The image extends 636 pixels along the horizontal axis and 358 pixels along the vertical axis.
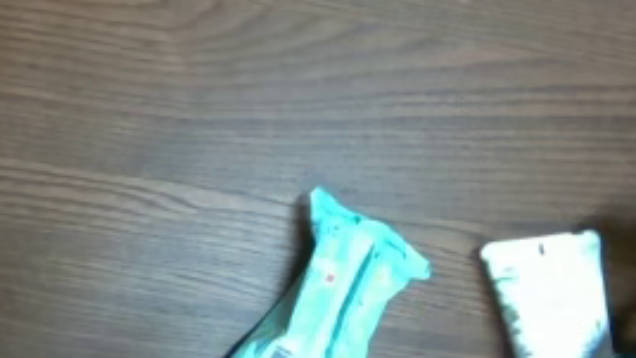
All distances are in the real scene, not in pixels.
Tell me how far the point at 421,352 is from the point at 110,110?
0.24 m

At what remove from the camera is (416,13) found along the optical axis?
1.733 ft

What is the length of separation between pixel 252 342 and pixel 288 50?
0.19m

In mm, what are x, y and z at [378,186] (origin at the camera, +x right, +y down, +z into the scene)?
(36, 5, 501)

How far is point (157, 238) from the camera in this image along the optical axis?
0.46m

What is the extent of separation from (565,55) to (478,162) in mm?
99

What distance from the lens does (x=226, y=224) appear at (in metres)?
0.47

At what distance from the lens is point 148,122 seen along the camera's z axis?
47.1 centimetres

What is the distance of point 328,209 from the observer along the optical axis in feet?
1.51

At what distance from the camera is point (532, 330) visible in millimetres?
485

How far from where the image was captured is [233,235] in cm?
47.2

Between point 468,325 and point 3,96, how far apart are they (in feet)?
1.06

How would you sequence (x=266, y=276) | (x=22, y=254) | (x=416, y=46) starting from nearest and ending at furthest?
1. (x=22, y=254)
2. (x=266, y=276)
3. (x=416, y=46)

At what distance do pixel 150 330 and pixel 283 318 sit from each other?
80 mm

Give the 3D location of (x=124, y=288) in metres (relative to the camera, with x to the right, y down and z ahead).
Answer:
(-0.117, 0.066, 0.450)

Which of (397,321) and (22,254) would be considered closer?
(22,254)

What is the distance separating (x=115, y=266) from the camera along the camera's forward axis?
1.479ft

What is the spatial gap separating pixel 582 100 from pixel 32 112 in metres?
0.36

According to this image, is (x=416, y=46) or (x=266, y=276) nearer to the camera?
(x=266, y=276)

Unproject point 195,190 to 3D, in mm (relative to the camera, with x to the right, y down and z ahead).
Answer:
(-77, 8, 471)

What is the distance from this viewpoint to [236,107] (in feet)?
1.60

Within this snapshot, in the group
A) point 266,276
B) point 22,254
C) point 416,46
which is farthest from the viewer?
point 416,46
